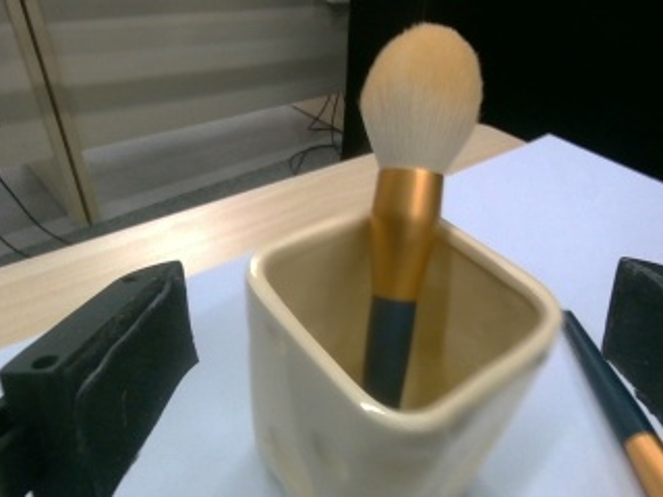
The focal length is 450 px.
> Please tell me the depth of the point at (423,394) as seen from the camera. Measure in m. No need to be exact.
0.21 m
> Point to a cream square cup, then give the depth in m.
(328,435), 0.12 m
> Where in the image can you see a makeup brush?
(421,98)
